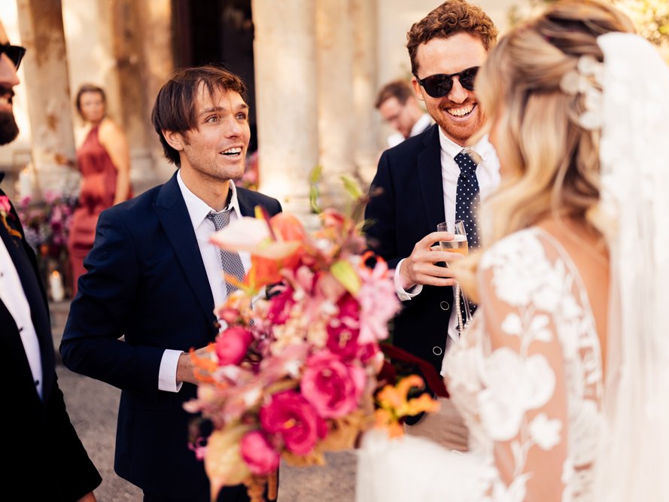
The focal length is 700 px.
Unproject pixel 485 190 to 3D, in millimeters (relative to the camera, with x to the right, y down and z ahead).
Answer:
(580, -232, 2673)

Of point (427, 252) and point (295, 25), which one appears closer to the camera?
point (427, 252)

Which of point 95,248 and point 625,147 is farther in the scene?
point 95,248

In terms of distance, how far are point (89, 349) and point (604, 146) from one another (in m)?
1.80

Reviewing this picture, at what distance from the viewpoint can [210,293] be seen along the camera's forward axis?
2.53 metres

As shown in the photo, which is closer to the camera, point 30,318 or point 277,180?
point 30,318

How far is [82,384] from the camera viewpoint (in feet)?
19.5

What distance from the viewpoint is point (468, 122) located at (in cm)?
274

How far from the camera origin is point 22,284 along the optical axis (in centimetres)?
205

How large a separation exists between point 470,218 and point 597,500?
1315mm

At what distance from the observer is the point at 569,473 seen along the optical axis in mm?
1534

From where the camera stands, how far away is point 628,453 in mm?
1617

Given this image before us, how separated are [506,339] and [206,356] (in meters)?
1.05

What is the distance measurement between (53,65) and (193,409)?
6.98 metres

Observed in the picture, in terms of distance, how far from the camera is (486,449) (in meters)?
1.57

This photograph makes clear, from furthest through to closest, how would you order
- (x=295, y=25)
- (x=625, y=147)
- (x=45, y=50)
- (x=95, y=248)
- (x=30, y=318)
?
(x=45, y=50)
(x=295, y=25)
(x=95, y=248)
(x=30, y=318)
(x=625, y=147)

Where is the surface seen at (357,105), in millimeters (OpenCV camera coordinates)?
(325, -2090, 9998)

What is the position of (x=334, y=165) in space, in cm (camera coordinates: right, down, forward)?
(0, -112, 906)

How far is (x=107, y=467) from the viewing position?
15.2 ft

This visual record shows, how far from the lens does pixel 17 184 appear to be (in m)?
8.36

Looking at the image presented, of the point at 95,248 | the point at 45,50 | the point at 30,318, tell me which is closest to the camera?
the point at 30,318

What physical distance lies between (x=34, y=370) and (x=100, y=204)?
192 inches

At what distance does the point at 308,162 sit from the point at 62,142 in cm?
303
